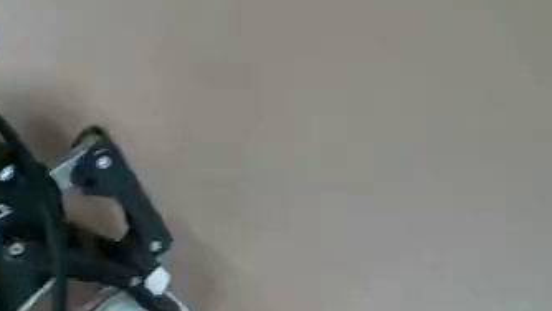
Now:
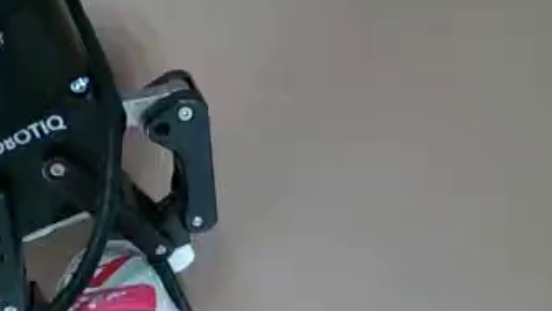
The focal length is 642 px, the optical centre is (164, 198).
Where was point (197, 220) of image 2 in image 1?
[155, 244]
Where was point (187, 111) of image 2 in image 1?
[105, 159]
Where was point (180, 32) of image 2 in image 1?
[104, 84]
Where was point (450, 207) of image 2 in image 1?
[400, 145]
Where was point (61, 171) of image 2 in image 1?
[20, 248]
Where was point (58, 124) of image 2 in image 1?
[2, 211]
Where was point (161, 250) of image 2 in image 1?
[135, 281]
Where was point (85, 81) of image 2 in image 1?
[11, 168]
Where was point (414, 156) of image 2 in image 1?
[349, 112]
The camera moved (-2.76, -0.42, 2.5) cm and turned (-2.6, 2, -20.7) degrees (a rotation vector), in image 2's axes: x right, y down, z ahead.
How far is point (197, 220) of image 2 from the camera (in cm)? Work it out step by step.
In image 1: (155, 244)
Lens distortion: small
Corrected for the turn = (155, 244) rotated by (2.6, -2, 20.7) degrees = (123, 205)
Parallax in x = 123 - 197 = -74 px
Pixels from centre = 123 - 164 = -41 px
Depth = (focal length * move right - pixels from centre * move ahead) / parallax = (642 * (-2.76) - (-41) * 2.5) / (-74) = (-1771.92 - (-102.5)) / (-74) = -1669.42 / (-74) = 22.6 cm
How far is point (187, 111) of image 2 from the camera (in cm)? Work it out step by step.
In image 1: (105, 159)
Lens distortion: small
Corrected for the turn = (105, 159) rotated by (2.6, -2, 20.7) degrees = (105, 108)
Parallax in x = 105 - 187 = -82 px
Pixels from centre = 105 - 164 = -59 px
Depth = (focal length * move right - pixels from centre * move ahead) / parallax = (642 * (-2.76) - (-59) * 2.5) / (-82) = (-1771.92 - (-147.5)) / (-82) = -1624.42 / (-82) = 19.8 cm
